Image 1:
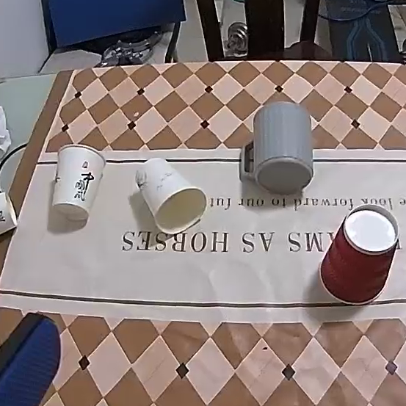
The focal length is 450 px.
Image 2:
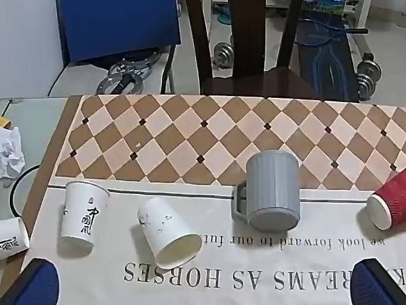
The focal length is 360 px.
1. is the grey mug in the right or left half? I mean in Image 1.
right
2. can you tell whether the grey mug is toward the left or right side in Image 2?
right
